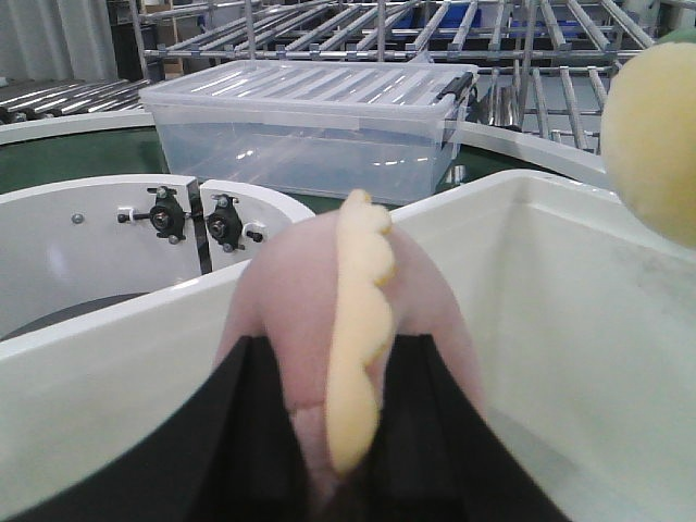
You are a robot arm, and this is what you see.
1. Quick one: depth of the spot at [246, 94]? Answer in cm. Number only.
97.5
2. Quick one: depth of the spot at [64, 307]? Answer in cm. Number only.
94.1
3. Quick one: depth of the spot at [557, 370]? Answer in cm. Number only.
39.6
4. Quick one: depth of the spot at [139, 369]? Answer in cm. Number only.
25.8
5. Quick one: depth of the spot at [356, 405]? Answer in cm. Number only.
8.7
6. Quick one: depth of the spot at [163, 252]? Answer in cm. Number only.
100.7
